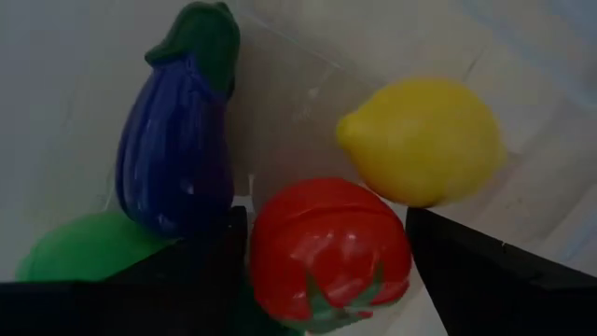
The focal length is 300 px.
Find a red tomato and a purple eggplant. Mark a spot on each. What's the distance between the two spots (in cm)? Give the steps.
Red tomato: pixel (326, 247), depth ≈ 8.0 cm
Purple eggplant: pixel (172, 159), depth ≈ 8.4 cm
Gap across the image ≈ 4.9 cm
Depth gap = 8.4 − 8.0 = 0.4 cm
Straight-line distance = √(gap across the image² + depth gap²) = √(4.9² + 0.4²) = 4.9 cm
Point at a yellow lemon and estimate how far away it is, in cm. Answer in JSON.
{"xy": [424, 140], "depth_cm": 8.8}
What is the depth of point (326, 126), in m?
0.122
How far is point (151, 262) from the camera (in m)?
0.066
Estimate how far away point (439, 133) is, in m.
0.089
